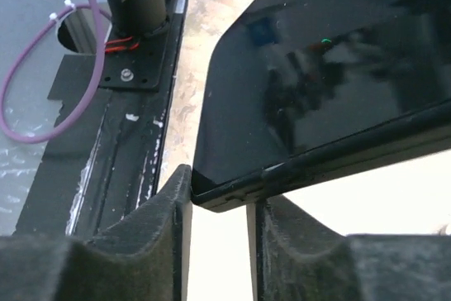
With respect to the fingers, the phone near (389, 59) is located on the right.
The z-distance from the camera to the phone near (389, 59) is 78 mm.
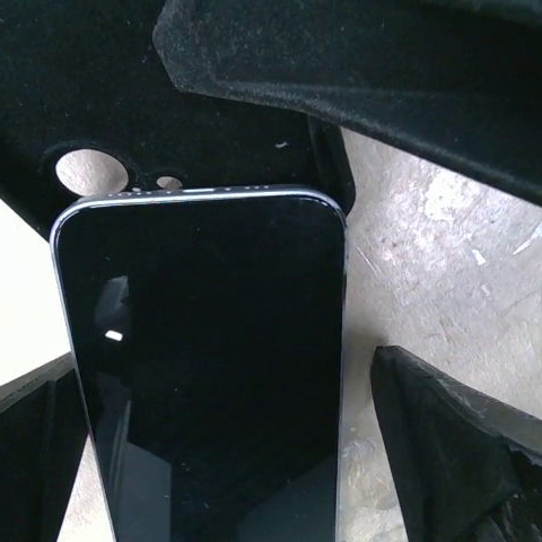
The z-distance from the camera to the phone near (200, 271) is 117 mm.
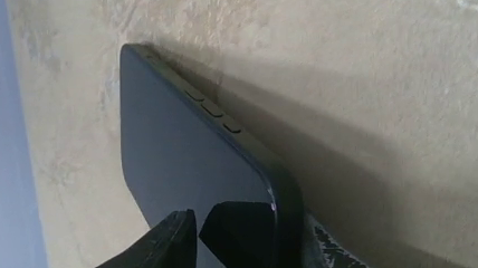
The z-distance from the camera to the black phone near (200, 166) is 154 mm.
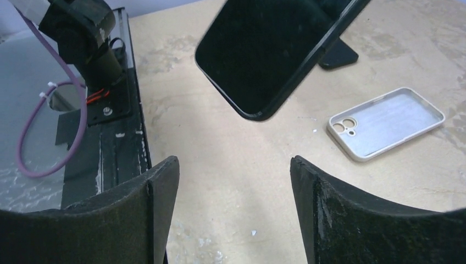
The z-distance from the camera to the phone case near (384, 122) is 334 mm.
